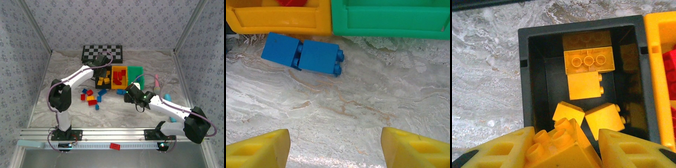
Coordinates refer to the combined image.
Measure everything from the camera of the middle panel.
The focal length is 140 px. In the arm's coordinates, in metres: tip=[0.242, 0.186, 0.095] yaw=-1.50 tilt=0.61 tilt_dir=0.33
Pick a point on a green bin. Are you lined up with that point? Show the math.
Green bin: at (393, 18)
Going straight down, the gripper lands at: (347, 119)
Error right in the picture ≈ 0.051 m
Error up in the picture ≈ 0.100 m
Picture right, in the arm's axes = (cos(yaw), sin(yaw)) = (cos(-1.50), sin(-1.50)) = (0.071, -0.997)
Picture up, in the arm's axes = (-sin(yaw), cos(yaw)) = (0.997, 0.071)
Move = error right × picture right + error up × picture up = 0.051 × (0.071, -0.997) + 0.100 × (0.997, 0.071) = (0.103, -0.044) m
Goal = tip + move = (0.242, 0.186) + (0.103, -0.044) = (0.345, 0.142) m
Distance to move = √(0.103² + (-0.044)²) = 0.112 m
Lined up (within 0.02 m)? 0.112 ≥ 0.02, so no
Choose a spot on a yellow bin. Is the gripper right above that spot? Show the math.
Yellow bin: at (278, 18)
Going straight down, the gripper lands at: (347, 119)
Error right in the picture ≈ -0.065 m
Error up in the picture ≈ 0.112 m
Picture right, in the arm's axes = (cos(yaw), sin(yaw)) = (cos(-1.50), sin(-1.50)) = (0.071, -0.997)
Picture up, in the arm's axes = (-sin(yaw), cos(yaw)) = (0.997, 0.071)
Move = error right × picture right + error up × picture up = -0.065 × (0.071, -0.997) + 0.112 × (0.997, 0.071) = (0.107, 0.073) m
Goal = tip + move = (0.242, 0.186) + (0.107, 0.073) = (0.349, 0.259) m
Distance to move = √(0.107² + 0.073²) = 0.130 m
Lined up (within 0.02 m)? 0.130 ≥ 0.02, so no
